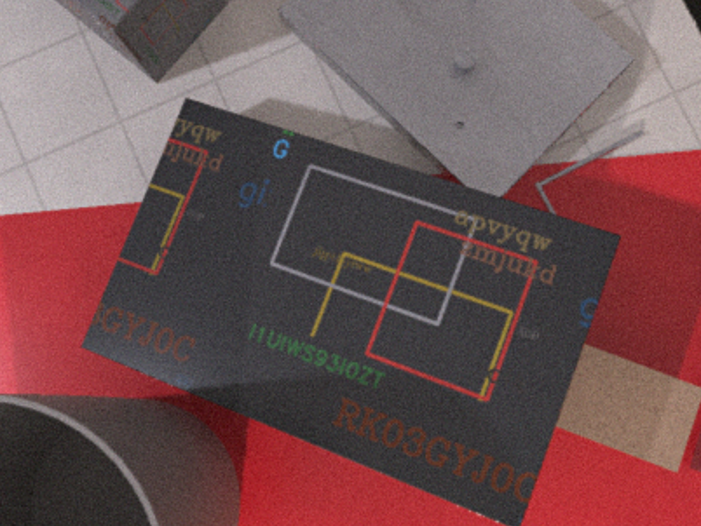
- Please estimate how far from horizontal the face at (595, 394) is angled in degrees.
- 0°.
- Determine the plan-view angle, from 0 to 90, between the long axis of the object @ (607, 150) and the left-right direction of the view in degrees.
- 27°.
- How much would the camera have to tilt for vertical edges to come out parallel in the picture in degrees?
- 83°.
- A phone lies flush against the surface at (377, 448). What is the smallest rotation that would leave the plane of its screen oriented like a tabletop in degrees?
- 12°.
